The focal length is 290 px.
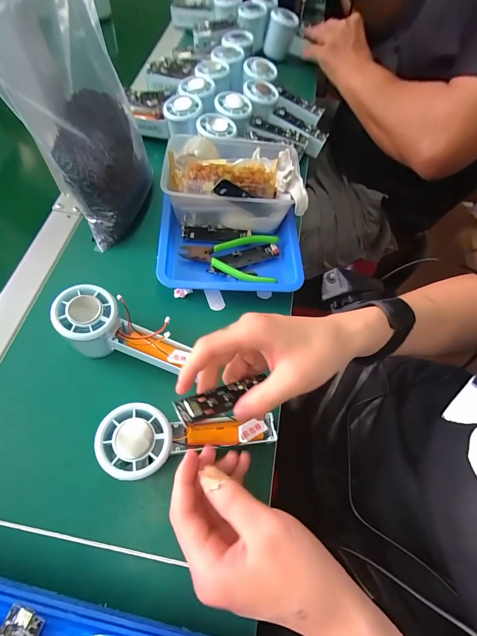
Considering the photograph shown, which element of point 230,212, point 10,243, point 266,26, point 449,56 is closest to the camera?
point 230,212

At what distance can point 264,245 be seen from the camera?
1.288 feet

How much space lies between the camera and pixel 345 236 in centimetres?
71.0

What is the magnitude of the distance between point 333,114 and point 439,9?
251 mm

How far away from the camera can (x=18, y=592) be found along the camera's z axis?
17.0cm

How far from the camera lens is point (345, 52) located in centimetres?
59.3

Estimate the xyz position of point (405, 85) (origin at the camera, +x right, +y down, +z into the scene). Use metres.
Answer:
(0.250, -0.349, 0.497)

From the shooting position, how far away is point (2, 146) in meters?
0.577

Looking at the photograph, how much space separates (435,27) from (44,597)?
2.740 feet

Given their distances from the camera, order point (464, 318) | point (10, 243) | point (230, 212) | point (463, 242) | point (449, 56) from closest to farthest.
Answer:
point (464, 318), point (230, 212), point (449, 56), point (10, 243), point (463, 242)

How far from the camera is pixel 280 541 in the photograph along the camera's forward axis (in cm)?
15.9

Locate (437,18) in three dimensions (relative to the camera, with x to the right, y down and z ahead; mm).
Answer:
(300, -452, 513)

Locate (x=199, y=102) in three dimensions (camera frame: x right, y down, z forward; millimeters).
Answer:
(-60, -304, 444)

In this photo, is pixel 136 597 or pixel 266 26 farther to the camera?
pixel 266 26

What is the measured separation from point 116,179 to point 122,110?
8.8cm

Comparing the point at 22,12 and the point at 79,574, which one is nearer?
the point at 79,574

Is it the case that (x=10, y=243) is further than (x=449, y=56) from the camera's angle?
Yes

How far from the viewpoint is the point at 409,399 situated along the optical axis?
13.79 inches

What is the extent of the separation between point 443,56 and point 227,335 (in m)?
0.556

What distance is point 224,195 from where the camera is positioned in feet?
1.141

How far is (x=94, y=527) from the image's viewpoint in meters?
0.229

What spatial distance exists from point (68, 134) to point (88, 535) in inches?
14.86

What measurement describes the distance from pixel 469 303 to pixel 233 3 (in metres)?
0.723
